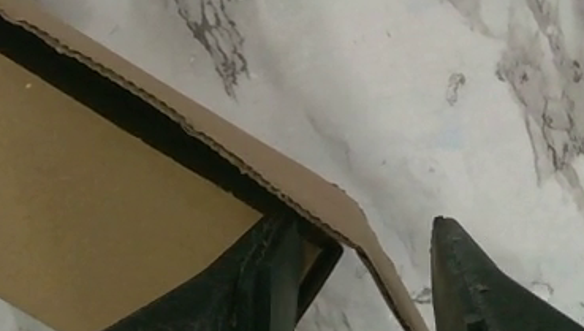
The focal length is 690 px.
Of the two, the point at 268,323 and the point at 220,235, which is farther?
the point at 220,235

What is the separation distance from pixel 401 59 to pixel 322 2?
36 mm

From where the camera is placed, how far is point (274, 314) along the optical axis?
122 mm

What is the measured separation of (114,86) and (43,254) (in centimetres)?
4.1

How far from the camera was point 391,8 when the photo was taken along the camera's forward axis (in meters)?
0.25

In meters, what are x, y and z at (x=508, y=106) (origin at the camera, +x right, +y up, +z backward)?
(0.083, 0.022, -0.254)

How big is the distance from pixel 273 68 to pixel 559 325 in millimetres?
186

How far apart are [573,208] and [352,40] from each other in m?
0.11

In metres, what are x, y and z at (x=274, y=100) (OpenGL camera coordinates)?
(-0.006, 0.024, -0.256)

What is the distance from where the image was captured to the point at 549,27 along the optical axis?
9.94 inches

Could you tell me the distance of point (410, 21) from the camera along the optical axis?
0.834 feet

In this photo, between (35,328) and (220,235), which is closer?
(220,235)

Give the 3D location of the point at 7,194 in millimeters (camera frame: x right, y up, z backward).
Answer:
(-63, -6, -165)

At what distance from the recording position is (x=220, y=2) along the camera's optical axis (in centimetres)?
25.6

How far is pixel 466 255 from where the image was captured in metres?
0.12

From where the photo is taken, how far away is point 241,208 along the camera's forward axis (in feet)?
0.53

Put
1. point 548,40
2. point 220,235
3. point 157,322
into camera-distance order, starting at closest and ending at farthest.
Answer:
point 157,322, point 220,235, point 548,40

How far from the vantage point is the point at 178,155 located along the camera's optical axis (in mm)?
163

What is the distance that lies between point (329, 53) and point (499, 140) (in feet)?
0.24

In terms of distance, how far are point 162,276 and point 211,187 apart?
23 millimetres

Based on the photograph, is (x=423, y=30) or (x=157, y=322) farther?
(x=423, y=30)

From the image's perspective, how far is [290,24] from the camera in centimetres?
25.6

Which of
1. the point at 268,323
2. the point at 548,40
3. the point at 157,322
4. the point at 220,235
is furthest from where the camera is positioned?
the point at 548,40
